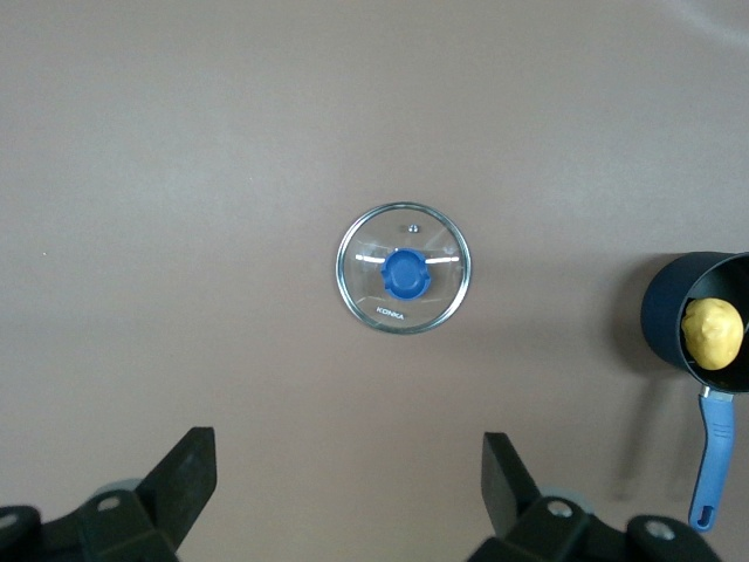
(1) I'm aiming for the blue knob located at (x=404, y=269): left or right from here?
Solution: right
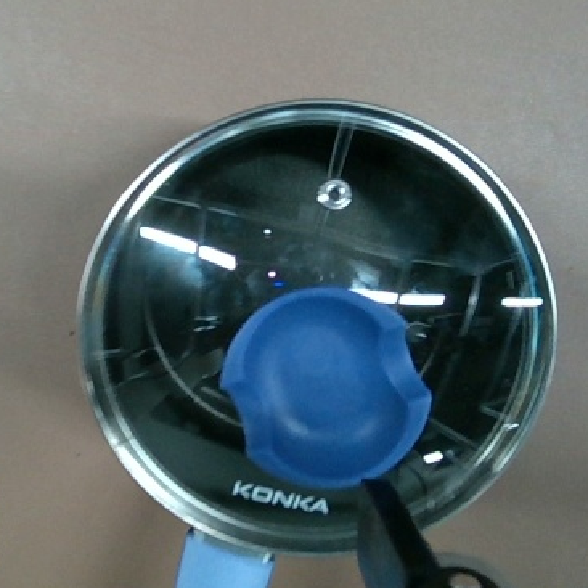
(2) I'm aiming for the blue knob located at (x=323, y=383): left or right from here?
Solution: right
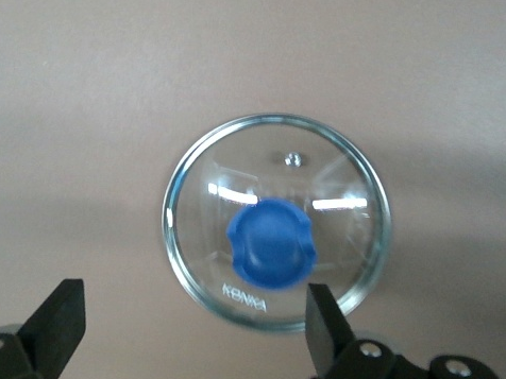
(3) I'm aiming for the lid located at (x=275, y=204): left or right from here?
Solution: right
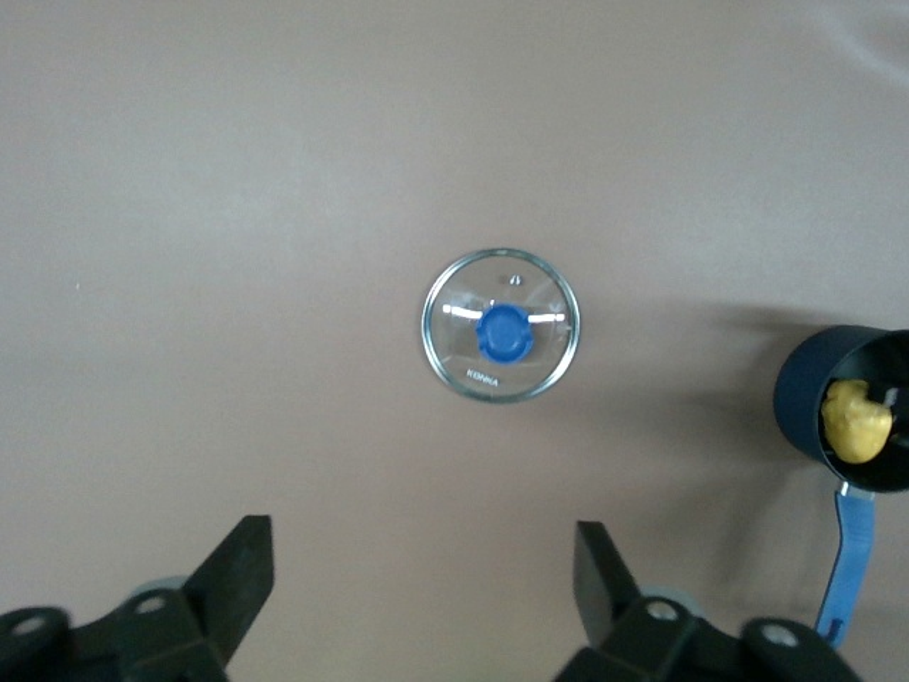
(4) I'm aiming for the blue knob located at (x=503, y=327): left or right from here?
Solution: right
